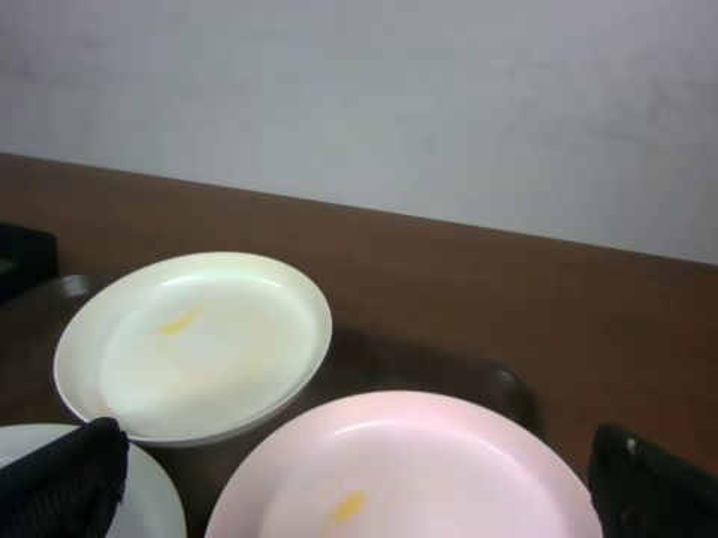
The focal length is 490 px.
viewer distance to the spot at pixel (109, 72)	0.64 m
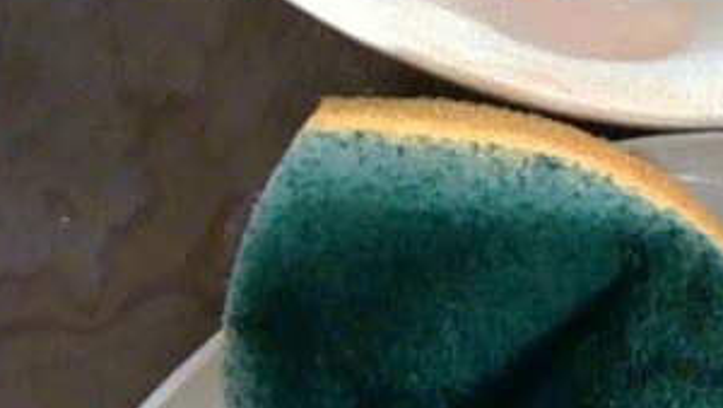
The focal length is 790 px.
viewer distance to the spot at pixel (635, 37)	0.11 m
